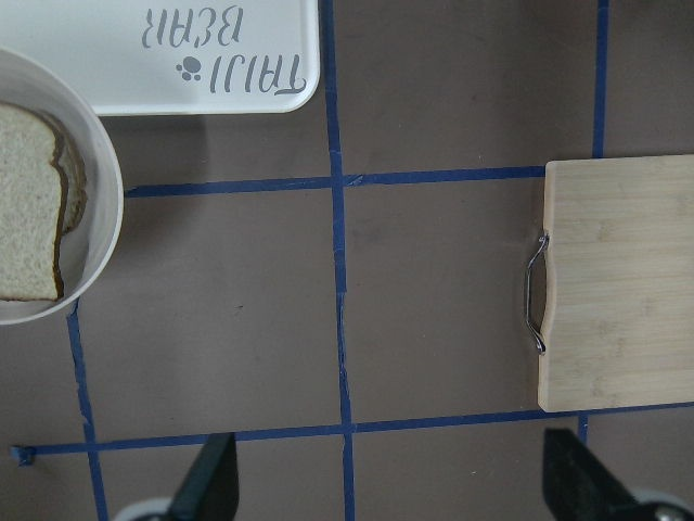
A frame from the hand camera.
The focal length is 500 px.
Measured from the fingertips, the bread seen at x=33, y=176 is 0.309 metres away.
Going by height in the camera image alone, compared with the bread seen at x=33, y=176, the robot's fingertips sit lower.
